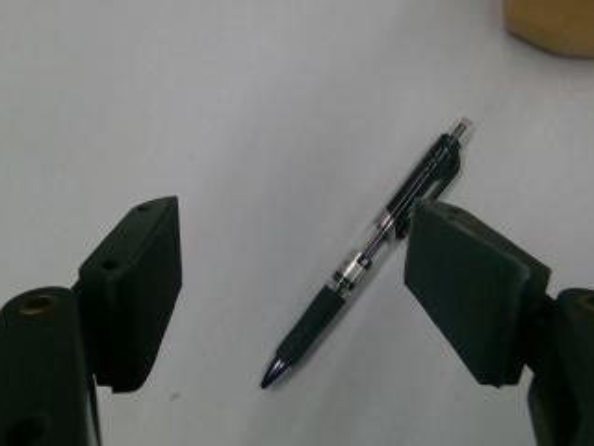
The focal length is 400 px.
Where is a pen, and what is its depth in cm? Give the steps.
Location: (435, 171)
Edges: (270, 384), (470, 125)
Apparent span = sqrt((470 - 270)**2 + (384 - 125)**2) = 327 px
Real span ~ 15.0 cm
Distance from the camera = focal length * real span / apparent span = 400 * 15.0 / 327 = 18.3 cm
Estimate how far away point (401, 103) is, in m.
0.20
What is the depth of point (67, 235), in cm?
23.6
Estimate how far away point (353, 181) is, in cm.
19.5
